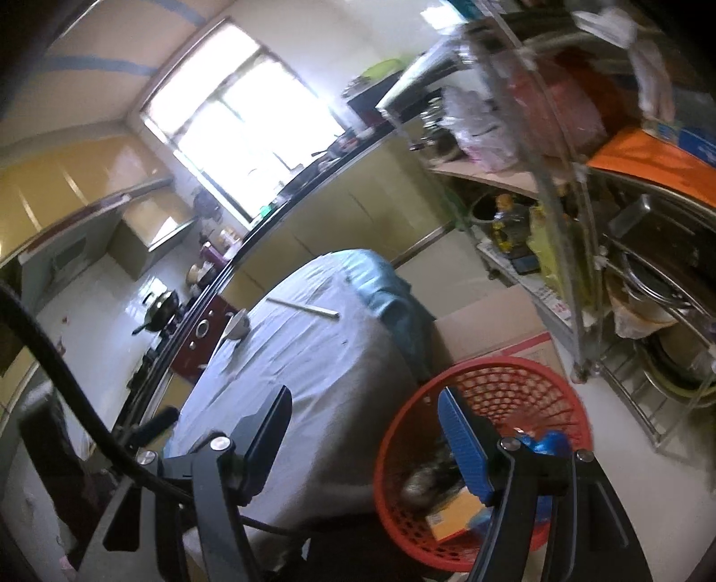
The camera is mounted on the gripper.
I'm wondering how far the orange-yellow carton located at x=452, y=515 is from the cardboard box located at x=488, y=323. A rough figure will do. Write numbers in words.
Thirty-six centimetres
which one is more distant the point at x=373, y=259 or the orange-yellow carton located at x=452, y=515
The point at x=373, y=259
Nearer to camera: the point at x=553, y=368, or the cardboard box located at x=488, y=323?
The point at x=553, y=368
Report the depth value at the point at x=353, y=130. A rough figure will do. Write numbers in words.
One hundred fifty-five centimetres
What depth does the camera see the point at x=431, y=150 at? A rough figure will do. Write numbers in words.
Seventy-nine centimetres
